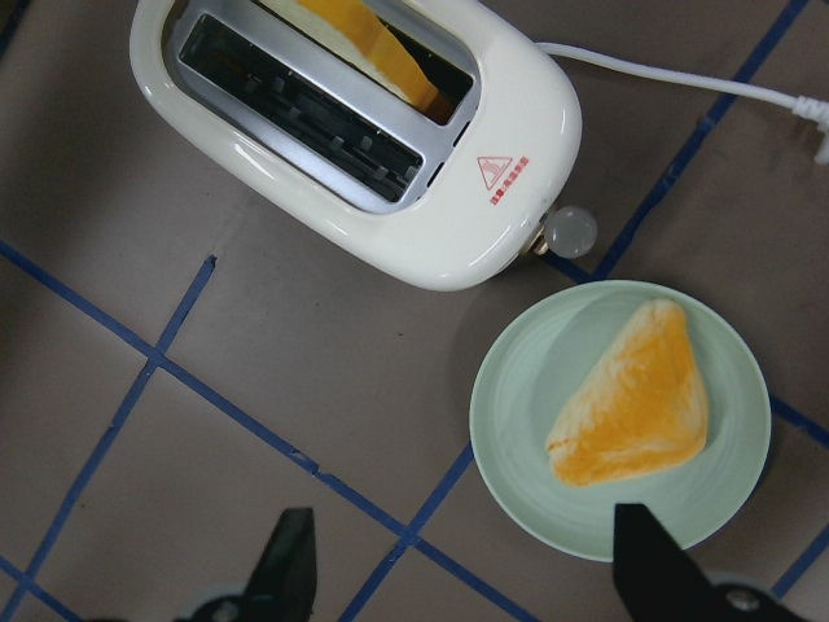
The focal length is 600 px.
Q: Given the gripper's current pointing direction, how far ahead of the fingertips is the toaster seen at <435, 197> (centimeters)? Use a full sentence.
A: The fingertips would draw level with the toaster seen at <435, 197> after a forward move of 12.6 centimeters.
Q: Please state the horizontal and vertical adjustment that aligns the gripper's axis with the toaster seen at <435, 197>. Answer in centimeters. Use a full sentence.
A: The sideways and vertical offset from the gripper's axis to the toaster seen at <435, 197> is 0.4 centimeters left and 10.0 centimeters up.
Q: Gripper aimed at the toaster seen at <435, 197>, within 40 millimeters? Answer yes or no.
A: No
